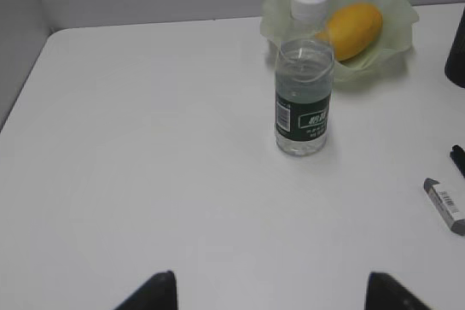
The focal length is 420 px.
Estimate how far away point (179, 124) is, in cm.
51.6
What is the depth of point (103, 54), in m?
0.620
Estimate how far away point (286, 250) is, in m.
0.397
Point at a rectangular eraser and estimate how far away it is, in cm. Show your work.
Pixel: (443, 202)
Opposite edges: (428, 179), (463, 234)
Apparent size = sqrt((463 - 428)^2 + (234 - 179)^2) = 65 px
Physical size ≈ 6.3 cm
Distance = focal length * physical size / apparent size = 420 * 6.3 / 65 = 40.7 cm
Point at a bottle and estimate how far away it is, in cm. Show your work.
Pixel: (305, 64)
Opposite edges: (275, 77), (332, 78)
Apparent size = sqrt((332 - 275)^2 + (78 - 77)^2) = 57 px
Physical size ≈ 5.6 cm
Distance = focal length * physical size / apparent size = 420 * 5.6 / 57 = 41.3 cm
